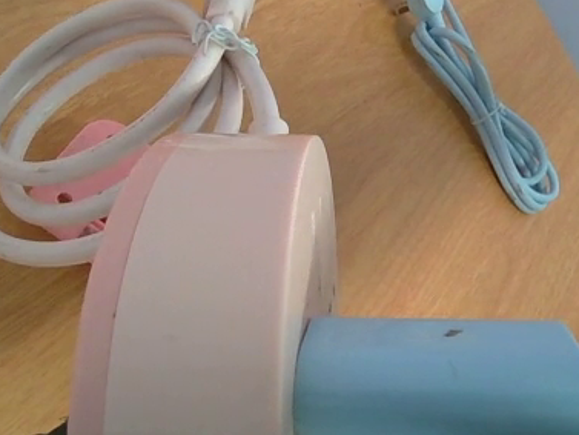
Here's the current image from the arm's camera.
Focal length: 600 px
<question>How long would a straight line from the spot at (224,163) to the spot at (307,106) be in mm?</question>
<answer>278 mm.</answer>
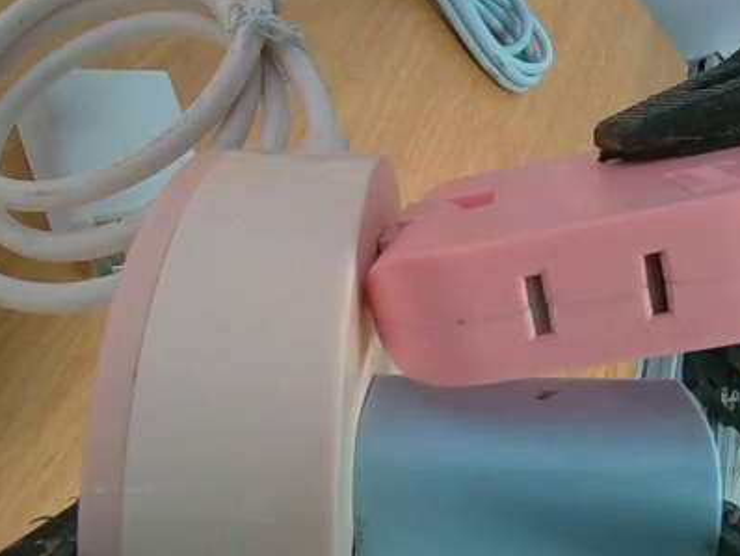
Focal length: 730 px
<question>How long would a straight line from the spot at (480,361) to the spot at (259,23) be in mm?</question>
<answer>109 mm.</answer>
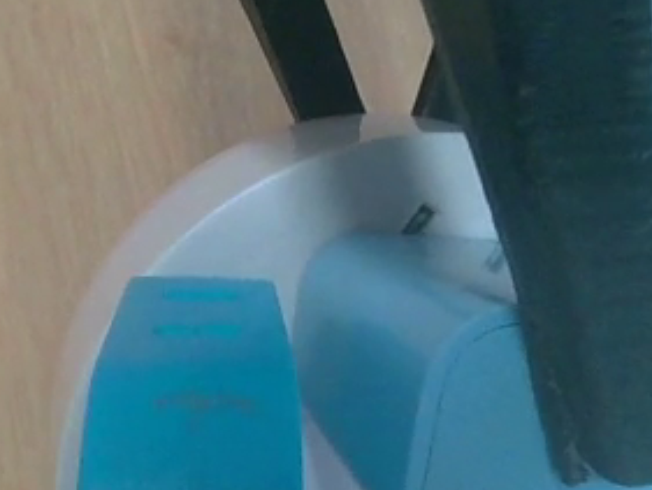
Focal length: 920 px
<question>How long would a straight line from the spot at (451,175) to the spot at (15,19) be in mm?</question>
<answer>215 mm.</answer>
